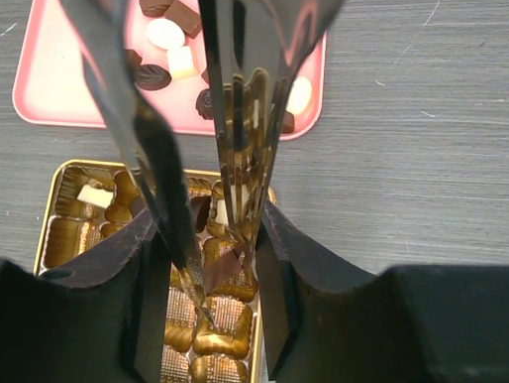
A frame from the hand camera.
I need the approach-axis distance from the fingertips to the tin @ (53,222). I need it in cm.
8.2 centimetres
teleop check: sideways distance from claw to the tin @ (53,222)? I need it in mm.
136 millimetres left
